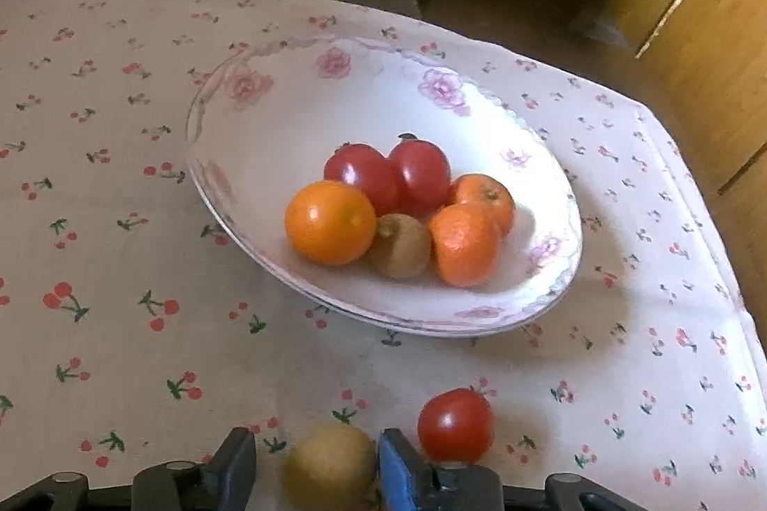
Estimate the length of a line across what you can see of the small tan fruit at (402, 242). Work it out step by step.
Real span ≈ 2.6 cm
Opposite edges: (391, 278), (411, 216)
Apparent span = √((411 − 391)² + (278 − 216)²) = 65 px
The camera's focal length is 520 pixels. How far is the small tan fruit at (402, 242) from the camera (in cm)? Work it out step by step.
Depth = focal length × real span / apparent span = 520 × 2.6 / 65 = 20.8 cm
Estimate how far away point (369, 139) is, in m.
0.261
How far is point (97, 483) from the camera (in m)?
0.156
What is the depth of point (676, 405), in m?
0.234
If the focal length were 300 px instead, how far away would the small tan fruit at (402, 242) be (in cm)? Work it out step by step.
Depth = focal length × real span / apparent span = 300 × 2.6 / 65 = 12.0 cm
